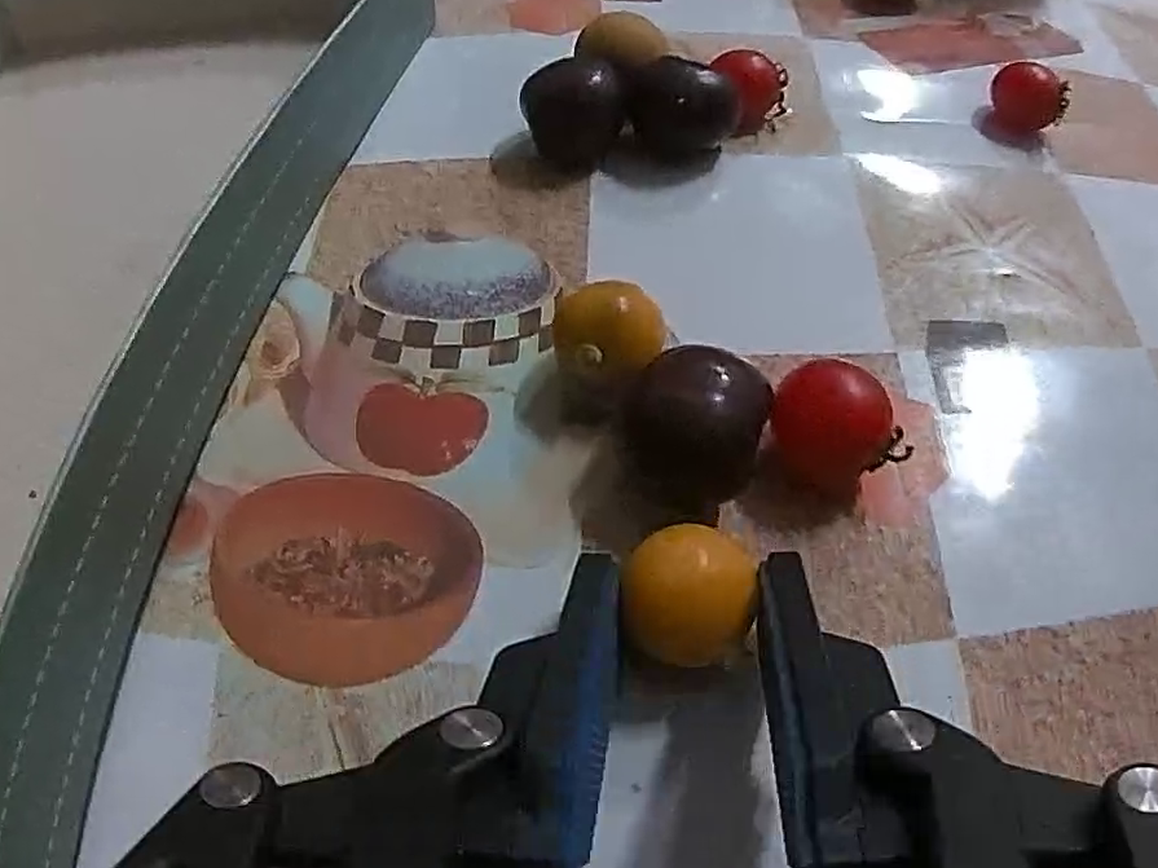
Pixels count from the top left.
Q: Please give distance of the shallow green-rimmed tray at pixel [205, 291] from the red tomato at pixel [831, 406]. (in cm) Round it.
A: 12 centimeters
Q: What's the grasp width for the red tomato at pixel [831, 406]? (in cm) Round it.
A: 2 centimeters
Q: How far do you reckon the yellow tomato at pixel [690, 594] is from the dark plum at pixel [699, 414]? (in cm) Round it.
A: 3 centimeters
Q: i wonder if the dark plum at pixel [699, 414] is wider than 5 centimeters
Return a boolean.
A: false
